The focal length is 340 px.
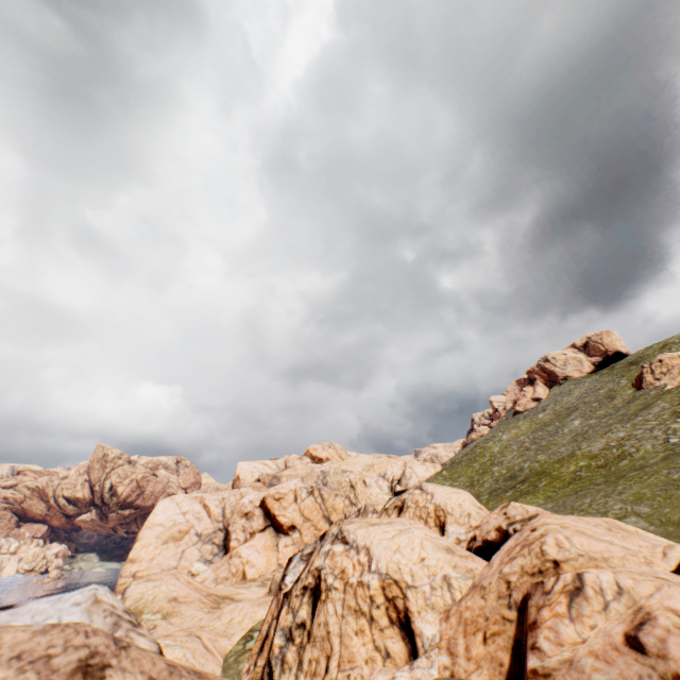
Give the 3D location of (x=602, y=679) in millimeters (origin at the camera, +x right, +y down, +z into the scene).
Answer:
(5568, 7188, 7199)

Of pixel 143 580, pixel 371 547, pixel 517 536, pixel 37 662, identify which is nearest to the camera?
pixel 37 662

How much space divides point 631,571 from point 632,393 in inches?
2957

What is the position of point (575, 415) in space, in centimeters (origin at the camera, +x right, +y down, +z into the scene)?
(4979, 1607, 7194)

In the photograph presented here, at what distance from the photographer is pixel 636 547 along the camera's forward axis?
44.2 feet

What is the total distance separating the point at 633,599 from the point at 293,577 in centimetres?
1784

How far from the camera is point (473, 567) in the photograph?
52.7ft

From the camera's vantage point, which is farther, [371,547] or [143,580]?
[143,580]

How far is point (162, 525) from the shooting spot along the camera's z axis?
70438 mm

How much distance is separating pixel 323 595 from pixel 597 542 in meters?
12.0

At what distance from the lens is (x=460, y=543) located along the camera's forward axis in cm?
2419

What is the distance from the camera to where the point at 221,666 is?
1855 centimetres

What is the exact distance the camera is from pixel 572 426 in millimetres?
67312

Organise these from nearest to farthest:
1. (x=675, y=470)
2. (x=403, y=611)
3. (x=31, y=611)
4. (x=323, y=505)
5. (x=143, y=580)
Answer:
(x=31, y=611) → (x=403, y=611) → (x=675, y=470) → (x=143, y=580) → (x=323, y=505)

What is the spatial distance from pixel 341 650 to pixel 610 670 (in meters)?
10.8

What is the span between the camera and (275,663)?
622 inches

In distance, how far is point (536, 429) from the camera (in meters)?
76.3

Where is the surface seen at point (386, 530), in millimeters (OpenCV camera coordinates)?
(2479, 10228, 18234)

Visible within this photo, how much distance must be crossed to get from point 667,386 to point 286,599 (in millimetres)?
73290

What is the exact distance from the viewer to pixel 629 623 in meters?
7.62

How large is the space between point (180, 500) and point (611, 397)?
95.3 meters

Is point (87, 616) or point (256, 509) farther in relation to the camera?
point (256, 509)

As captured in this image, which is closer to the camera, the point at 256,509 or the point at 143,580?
the point at 143,580
